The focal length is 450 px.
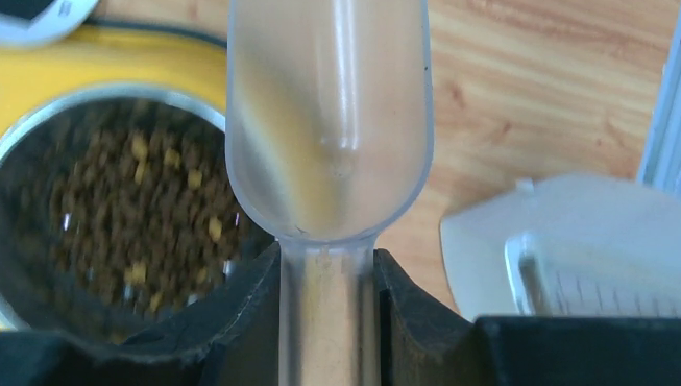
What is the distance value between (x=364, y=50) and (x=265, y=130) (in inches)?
1.43

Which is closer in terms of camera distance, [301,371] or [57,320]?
[301,371]

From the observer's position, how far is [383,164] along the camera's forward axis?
0.125 meters

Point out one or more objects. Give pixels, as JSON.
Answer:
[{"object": "empty clear plastic scoop", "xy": [327, 109]}]

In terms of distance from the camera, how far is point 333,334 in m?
0.116

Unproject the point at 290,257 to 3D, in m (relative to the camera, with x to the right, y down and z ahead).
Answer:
(-0.013, 0.017, 0.120)

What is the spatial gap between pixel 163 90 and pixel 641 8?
0.304m

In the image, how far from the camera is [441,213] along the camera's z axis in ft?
0.917

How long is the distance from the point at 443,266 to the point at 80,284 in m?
0.206

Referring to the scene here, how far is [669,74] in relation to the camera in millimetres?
302

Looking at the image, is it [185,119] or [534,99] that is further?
[534,99]

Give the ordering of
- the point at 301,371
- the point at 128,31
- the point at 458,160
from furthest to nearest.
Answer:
the point at 458,160 → the point at 128,31 → the point at 301,371

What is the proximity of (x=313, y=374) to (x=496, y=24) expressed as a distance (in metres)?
0.247

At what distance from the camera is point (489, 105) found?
280 mm

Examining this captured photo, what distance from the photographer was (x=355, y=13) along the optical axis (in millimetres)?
129

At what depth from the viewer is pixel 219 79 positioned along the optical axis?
224mm

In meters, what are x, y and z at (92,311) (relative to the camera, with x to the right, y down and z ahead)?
(-0.126, 0.060, 0.228)

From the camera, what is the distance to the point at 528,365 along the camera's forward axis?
31 millimetres
